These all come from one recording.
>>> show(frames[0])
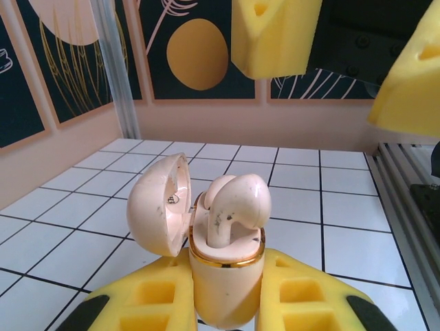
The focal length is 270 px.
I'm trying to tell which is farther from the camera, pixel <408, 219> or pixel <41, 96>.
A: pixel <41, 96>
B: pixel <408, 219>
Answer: A: pixel <41, 96>
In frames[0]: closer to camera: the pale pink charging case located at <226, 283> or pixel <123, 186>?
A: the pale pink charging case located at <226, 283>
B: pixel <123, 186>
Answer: A: the pale pink charging case located at <226, 283>
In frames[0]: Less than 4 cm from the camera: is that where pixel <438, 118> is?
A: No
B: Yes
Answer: A: No
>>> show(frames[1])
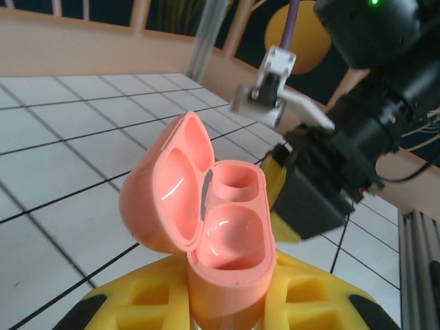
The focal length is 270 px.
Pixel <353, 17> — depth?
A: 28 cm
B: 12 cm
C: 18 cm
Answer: C: 18 cm
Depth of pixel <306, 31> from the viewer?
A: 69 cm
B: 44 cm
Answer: A: 69 cm
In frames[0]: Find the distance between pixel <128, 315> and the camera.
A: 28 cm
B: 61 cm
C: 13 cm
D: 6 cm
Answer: D: 6 cm
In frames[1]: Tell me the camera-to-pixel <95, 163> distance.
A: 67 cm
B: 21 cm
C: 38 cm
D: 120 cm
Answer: C: 38 cm
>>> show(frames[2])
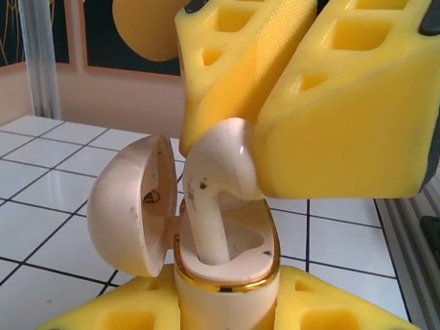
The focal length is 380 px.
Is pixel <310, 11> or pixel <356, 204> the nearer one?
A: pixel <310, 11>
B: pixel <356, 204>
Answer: A: pixel <310, 11>
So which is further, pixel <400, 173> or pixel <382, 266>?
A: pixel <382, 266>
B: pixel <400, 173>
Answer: A: pixel <382, 266>
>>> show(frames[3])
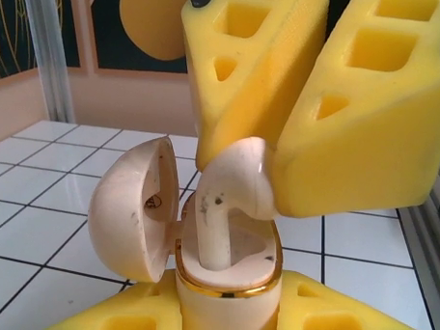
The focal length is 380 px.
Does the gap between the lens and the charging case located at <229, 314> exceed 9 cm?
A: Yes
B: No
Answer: B: No
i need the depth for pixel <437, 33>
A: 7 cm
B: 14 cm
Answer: A: 7 cm
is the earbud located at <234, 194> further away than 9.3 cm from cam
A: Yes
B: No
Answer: B: No
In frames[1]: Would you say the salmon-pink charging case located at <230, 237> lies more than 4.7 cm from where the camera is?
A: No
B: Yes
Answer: B: Yes
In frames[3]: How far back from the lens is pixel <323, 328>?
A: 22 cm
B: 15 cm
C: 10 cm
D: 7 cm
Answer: D: 7 cm
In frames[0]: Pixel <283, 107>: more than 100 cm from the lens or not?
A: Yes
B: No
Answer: B: No
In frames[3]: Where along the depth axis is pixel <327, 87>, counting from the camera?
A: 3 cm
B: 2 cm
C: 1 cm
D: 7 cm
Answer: D: 7 cm
